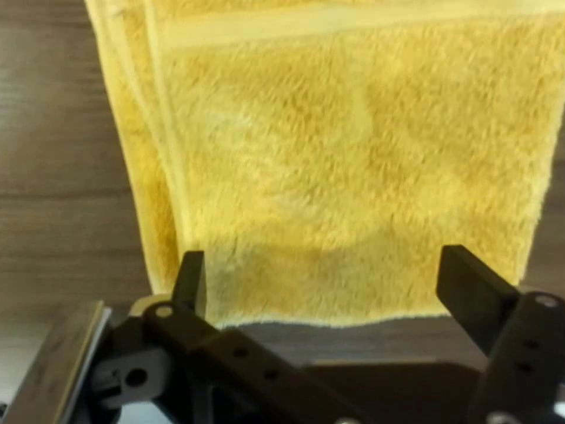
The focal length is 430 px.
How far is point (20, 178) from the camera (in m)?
0.20
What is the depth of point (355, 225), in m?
0.19
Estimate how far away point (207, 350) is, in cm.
9.1
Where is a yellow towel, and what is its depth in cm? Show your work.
Position in the image: (339, 125)
Edge pixels: (126, 163), (550, 163)
Apparent span = 550 − 126 = 424 px
True span ≈ 17.8 cm
Distance from the camera = focal length × true span / apparent span = 430 × 17.8 / 424 = 18.1 cm
